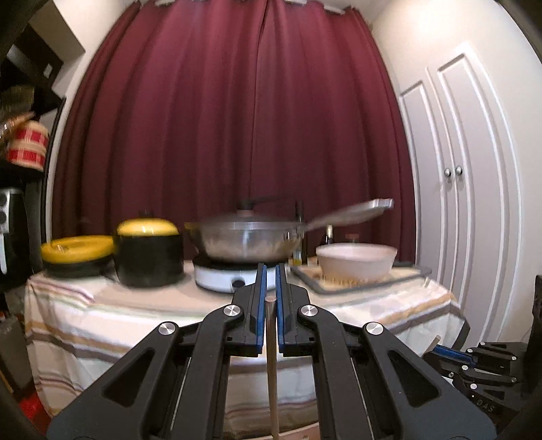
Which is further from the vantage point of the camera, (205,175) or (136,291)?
(205,175)

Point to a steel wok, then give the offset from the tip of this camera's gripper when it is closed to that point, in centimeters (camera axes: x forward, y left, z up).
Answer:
(247, 242), offset (29.9, 4.9, -1.4)

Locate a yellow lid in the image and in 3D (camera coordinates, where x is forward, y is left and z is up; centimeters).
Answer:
(147, 228), at (45.4, 30.8, -2.4)

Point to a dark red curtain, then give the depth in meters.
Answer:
[237,129], 0.846 meters

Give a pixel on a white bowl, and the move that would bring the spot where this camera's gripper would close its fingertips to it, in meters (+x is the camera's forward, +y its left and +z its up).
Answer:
(356, 262), offset (0.312, -0.195, -0.065)

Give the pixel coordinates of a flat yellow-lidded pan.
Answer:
(77,252)

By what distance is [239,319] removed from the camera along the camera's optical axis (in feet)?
0.248

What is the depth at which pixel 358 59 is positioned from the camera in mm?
842

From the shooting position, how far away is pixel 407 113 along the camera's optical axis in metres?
0.903

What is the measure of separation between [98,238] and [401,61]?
1.781 metres

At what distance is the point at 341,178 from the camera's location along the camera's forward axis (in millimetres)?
915

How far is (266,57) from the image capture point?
2.642ft

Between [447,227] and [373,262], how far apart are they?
0.649 meters

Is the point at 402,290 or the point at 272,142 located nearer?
the point at 402,290

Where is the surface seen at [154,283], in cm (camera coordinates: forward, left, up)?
(46.3, 30.2, -16.7)

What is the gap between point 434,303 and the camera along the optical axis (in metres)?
0.390

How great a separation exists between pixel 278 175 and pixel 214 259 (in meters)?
0.523

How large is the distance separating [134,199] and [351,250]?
854 mm

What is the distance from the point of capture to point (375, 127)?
0.851 metres

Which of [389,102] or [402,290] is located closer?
[402,290]

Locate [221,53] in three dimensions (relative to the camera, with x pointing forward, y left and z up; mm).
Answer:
(792, 252, 839)

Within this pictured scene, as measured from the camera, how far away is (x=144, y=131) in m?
0.740
